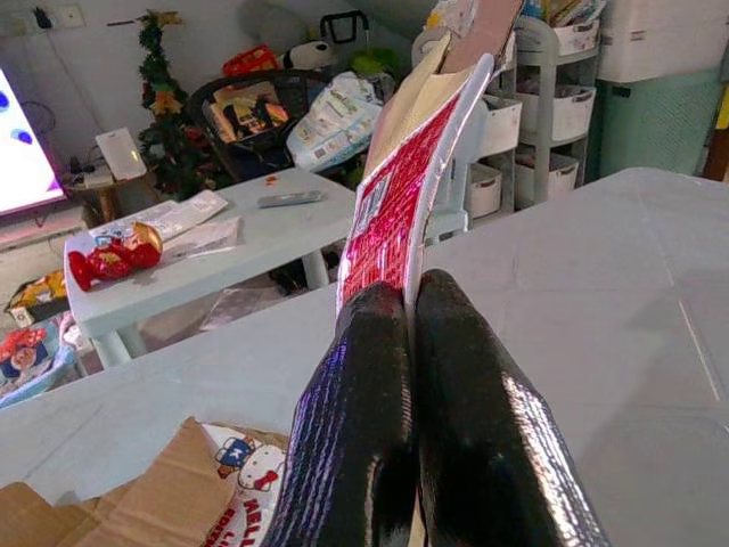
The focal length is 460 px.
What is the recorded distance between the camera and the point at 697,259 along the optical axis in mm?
344

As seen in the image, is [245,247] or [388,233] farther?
[245,247]

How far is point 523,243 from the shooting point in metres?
0.394

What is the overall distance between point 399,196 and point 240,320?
23.9 cm

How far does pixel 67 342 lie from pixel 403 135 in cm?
121.4

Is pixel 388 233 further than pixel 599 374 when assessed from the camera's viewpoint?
No

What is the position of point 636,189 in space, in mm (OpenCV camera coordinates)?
(276, -75, 462)

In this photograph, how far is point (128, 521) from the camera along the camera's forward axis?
0.648 feet

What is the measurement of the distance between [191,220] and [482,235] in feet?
3.053

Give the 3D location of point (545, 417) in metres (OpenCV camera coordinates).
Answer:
(0.026, 0.021, 0.064)

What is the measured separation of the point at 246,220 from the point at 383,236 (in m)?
1.089

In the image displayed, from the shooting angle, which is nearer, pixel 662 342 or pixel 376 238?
pixel 376 238

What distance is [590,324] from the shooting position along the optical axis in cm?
29.4

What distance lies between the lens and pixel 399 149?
14.3cm

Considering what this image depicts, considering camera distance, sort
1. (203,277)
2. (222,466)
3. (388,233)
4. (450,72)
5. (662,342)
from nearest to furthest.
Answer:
1. (388,233)
2. (450,72)
3. (222,466)
4. (662,342)
5. (203,277)

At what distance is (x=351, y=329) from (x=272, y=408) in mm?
204

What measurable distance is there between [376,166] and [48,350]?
1.451 m

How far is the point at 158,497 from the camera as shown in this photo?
0.673 feet

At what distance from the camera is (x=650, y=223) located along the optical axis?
40.0 centimetres

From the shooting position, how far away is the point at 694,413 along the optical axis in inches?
8.96

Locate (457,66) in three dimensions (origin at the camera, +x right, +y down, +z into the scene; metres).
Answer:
(0.030, -0.060, 0.142)

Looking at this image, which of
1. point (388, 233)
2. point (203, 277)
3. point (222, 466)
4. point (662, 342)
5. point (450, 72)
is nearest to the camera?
point (388, 233)

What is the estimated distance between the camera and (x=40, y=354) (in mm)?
1292
